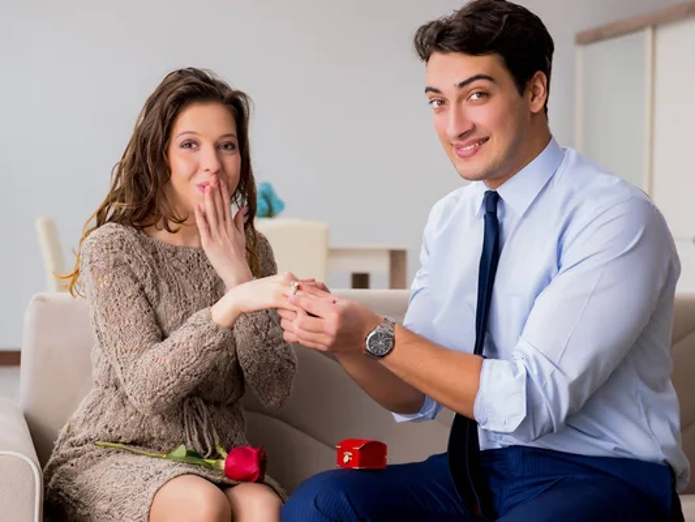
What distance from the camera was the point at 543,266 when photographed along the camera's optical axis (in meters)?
1.73

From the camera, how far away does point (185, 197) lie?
6.81 ft

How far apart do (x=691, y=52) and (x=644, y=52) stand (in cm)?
66

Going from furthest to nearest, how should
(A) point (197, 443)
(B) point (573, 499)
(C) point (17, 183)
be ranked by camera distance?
1. (C) point (17, 183)
2. (A) point (197, 443)
3. (B) point (573, 499)

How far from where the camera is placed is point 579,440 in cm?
169

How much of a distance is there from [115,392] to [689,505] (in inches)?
42.5

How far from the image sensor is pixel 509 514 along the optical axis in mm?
1603

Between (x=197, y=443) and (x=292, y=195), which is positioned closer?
(x=197, y=443)

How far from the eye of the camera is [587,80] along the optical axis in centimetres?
780

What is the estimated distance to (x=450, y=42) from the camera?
5.74 feet

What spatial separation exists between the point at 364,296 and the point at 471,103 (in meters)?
0.60

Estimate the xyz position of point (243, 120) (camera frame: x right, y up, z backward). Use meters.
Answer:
(-0.20, 0.27, -2.15)

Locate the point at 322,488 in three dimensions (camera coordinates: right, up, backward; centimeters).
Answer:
(-4, -35, -170)

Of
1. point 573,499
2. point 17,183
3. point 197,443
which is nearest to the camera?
point 573,499

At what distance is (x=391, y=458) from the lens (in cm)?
220

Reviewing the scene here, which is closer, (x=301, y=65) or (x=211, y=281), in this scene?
(x=211, y=281)

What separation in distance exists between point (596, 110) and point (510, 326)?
6.19 m

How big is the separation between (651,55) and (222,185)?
5401 millimetres

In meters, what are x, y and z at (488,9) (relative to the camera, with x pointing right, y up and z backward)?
(0.22, 0.39, -1.76)

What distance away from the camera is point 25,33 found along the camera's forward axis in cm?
709

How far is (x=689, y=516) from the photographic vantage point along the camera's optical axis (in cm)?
200

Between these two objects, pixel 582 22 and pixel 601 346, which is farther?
pixel 582 22

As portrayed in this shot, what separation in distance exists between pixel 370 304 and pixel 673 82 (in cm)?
497
